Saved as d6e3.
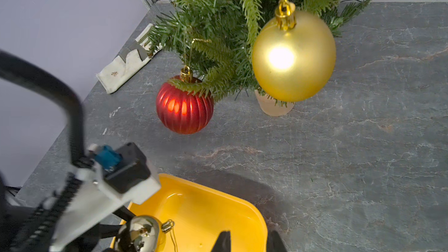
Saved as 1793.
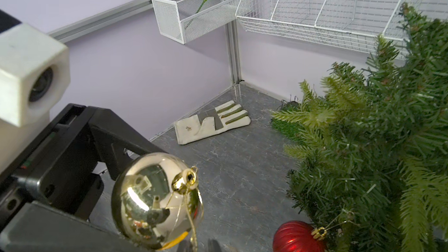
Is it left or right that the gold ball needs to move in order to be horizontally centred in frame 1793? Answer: right
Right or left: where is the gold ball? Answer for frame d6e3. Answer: right
